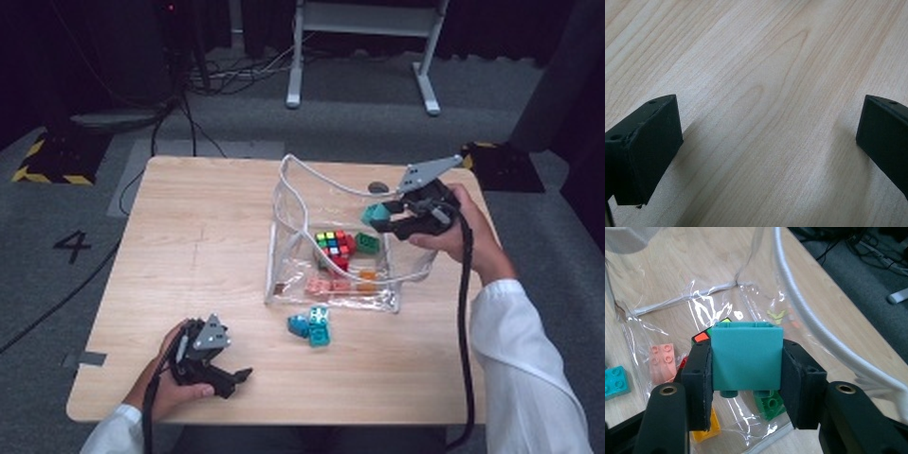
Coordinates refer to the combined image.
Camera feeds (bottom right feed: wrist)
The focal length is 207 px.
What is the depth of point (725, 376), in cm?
8.9
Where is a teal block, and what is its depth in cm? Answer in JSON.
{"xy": [746, 355], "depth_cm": 8.8}
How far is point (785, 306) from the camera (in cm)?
36.0
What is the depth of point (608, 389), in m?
0.237
